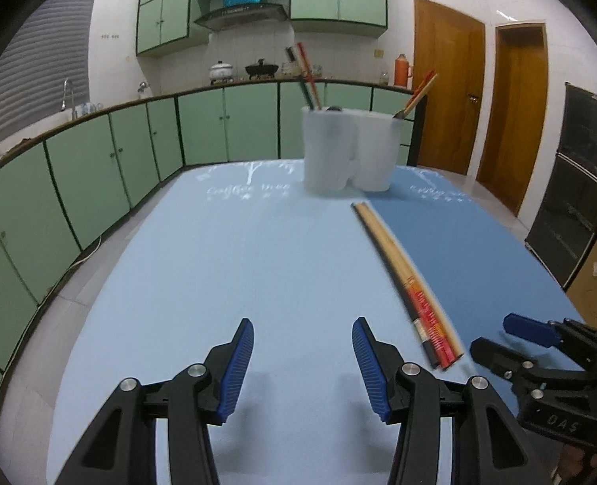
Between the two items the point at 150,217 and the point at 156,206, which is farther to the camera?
the point at 156,206

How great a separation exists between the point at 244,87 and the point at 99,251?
1.607 meters

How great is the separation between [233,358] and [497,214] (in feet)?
7.437

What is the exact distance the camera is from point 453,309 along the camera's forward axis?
176 mm

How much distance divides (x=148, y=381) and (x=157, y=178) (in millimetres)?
1975

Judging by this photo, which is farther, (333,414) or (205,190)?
(205,190)

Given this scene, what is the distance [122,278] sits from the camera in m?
0.203

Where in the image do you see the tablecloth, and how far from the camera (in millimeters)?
(223, 268), 219 millimeters

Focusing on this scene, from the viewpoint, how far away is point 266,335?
0.530ft

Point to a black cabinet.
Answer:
(580,181)

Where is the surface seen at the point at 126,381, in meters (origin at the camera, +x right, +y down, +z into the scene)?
(-0.062, 0.047, 0.059)

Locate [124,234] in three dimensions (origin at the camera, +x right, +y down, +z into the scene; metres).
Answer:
(-1.079, -0.072, 1.221)

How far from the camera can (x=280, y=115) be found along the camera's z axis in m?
1.793

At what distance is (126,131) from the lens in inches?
47.24

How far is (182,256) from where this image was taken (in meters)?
0.232

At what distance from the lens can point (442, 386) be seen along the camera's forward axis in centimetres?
6.5

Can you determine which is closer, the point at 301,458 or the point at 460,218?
the point at 301,458

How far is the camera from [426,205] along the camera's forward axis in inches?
13.47

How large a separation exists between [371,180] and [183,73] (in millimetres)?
2776
